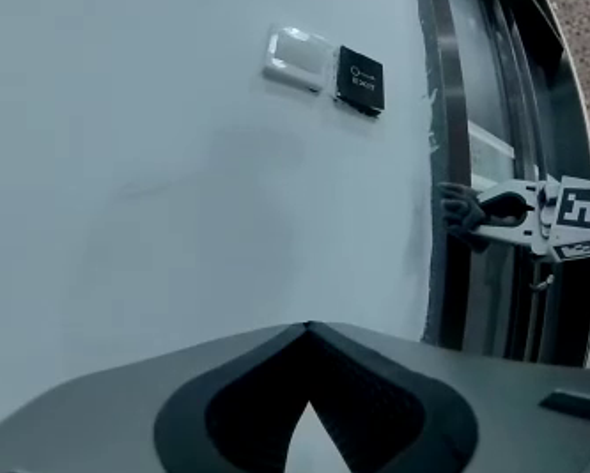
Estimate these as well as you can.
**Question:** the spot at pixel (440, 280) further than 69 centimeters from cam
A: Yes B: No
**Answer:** B: No

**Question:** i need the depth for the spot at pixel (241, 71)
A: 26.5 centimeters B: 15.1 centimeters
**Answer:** A: 26.5 centimeters

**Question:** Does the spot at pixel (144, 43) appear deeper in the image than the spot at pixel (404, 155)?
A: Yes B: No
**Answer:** B: No

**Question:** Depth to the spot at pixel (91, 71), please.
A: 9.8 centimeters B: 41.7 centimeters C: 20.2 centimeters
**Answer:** C: 20.2 centimeters

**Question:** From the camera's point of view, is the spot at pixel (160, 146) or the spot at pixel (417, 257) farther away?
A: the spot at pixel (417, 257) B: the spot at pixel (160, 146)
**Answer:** A: the spot at pixel (417, 257)

